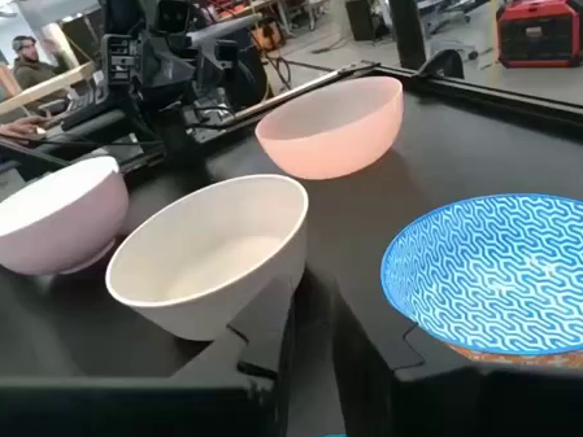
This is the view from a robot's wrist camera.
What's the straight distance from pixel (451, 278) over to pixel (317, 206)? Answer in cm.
~23.2 cm.
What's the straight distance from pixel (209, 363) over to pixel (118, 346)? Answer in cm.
~33.2 cm.
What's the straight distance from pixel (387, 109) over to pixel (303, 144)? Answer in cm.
~9.5 cm.
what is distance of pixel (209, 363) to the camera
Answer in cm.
~6.0 cm.
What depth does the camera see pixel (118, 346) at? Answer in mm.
~349 mm.
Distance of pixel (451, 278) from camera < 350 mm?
Yes.
